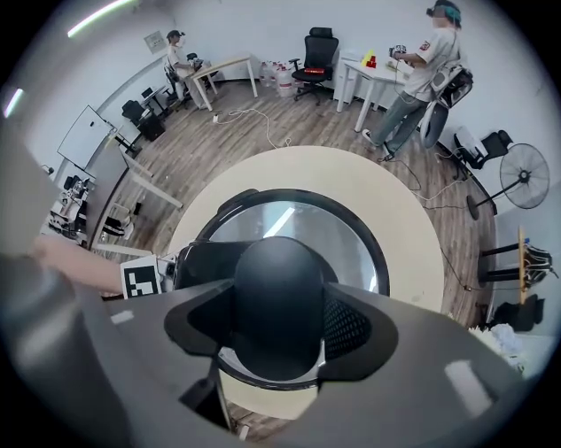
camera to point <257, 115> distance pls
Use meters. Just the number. 1.717
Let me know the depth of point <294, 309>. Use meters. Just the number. 0.097
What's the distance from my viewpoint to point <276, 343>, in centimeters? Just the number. 9.5
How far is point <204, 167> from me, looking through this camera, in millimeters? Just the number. 1497
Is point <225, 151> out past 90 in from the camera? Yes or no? no
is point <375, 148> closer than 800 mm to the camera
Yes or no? no
